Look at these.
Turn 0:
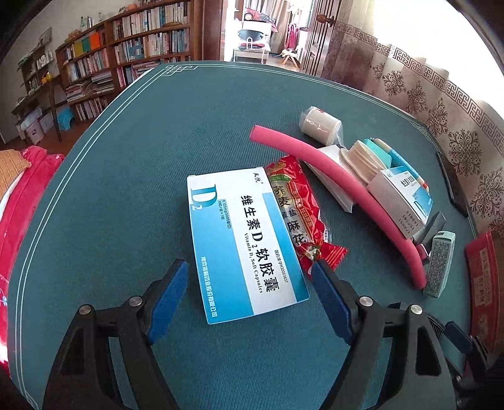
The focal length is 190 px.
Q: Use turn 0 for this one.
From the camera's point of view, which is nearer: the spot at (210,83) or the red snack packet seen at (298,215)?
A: the red snack packet seen at (298,215)
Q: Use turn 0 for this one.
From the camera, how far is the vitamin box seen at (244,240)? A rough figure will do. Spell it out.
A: thirteen centimetres
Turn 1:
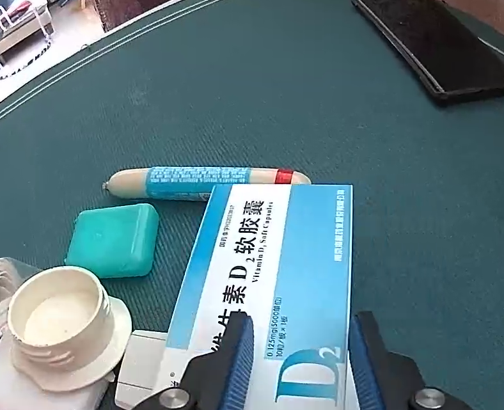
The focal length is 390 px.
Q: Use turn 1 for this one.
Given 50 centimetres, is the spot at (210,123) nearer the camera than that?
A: yes
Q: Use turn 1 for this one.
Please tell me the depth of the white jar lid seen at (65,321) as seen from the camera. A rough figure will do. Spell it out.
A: sixteen centimetres
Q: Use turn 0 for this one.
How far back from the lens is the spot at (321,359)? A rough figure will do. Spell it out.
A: eleven centimetres
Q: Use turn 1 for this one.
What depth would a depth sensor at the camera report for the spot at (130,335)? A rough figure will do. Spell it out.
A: seventeen centimetres
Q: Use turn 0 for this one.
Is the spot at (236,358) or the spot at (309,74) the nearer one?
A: the spot at (236,358)
